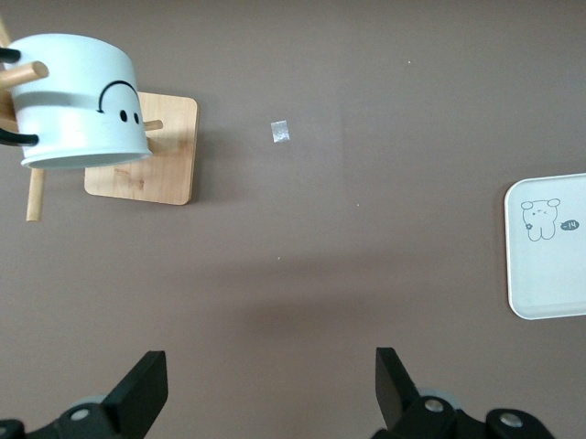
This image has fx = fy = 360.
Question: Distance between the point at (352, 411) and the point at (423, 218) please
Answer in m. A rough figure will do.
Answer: 0.33m.

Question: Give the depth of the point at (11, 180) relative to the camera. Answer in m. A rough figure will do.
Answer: 0.54m.

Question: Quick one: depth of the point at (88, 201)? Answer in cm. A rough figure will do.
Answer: 54cm.

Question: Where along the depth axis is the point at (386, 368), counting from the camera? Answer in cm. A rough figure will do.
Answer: 13cm.

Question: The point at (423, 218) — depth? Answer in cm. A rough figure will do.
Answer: 54cm.

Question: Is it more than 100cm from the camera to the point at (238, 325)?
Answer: No.

